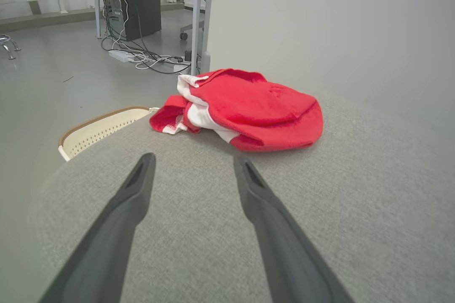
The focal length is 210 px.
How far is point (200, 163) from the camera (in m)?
0.228
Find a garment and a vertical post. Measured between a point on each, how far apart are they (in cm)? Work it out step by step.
Garment: pixel (261, 115), depth ~ 23.7 cm
Vertical post: pixel (194, 68), depth ~ 102.9 cm
Offset across the image ~ 35.9 cm
Depth offset = 102.9 - 23.7 = 79.2 cm
Total distance = sqrt(offset across the image**2 + depth offset**2) = sqrt(35.9**2 + 79.2**2) = 87.0 cm
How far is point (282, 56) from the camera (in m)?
0.711
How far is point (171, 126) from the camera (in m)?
0.273
